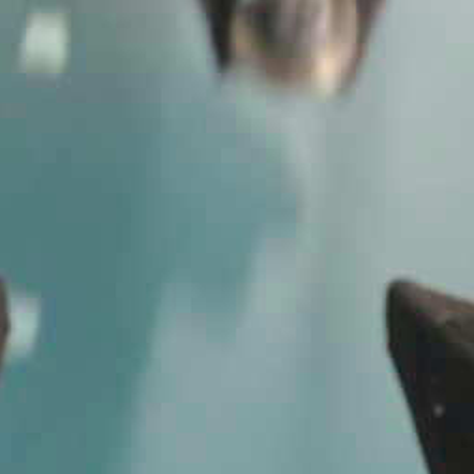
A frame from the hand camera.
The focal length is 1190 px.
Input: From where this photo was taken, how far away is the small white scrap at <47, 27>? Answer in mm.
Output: 349 millimeters
